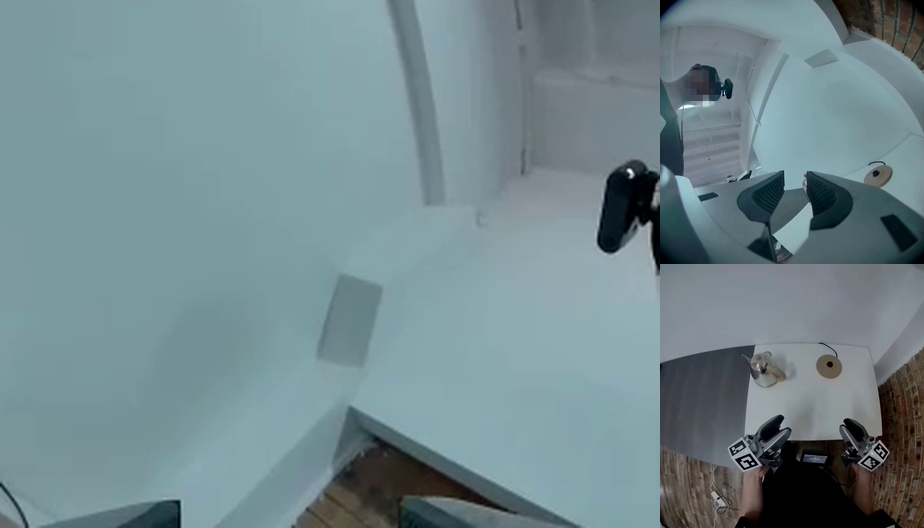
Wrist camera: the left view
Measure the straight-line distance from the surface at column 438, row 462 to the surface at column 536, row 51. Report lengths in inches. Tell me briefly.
approx 73.9 inches
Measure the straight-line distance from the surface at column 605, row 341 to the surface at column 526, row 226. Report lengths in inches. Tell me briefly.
approx 24.9 inches
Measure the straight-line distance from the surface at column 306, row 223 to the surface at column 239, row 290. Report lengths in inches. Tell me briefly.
approx 8.9 inches
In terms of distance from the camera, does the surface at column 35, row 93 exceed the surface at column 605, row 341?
no
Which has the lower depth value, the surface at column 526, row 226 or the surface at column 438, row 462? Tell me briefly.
The surface at column 438, row 462, it seems.
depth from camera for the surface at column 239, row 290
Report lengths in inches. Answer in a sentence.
Its depth is about 27.5 inches.
